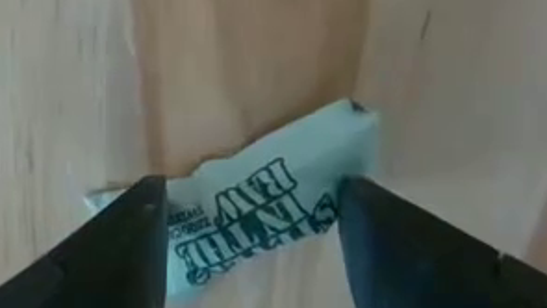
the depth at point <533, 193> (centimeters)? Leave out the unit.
12.6
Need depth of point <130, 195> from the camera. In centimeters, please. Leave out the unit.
9.5
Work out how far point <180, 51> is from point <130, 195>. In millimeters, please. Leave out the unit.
25
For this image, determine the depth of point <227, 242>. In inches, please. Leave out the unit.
4.6
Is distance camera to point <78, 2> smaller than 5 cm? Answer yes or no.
No.
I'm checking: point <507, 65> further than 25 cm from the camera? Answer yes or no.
No.
